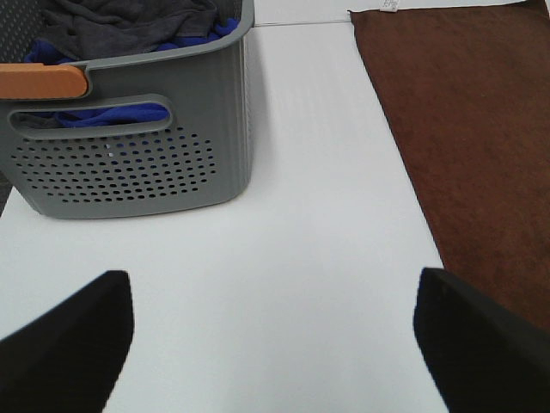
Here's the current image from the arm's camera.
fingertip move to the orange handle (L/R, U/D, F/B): Left 15.3 cm, up 3.7 cm and forward 19.6 cm
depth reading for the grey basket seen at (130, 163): 37.2 cm
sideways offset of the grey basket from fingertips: Left 12.1 cm
